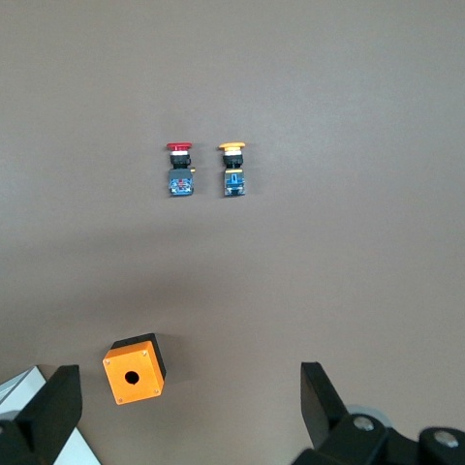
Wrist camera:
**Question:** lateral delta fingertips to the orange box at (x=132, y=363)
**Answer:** left by 0.112 m

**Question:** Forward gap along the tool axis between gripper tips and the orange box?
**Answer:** 0.385 m

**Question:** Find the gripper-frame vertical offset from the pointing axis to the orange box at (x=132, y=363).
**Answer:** down by 0.182 m

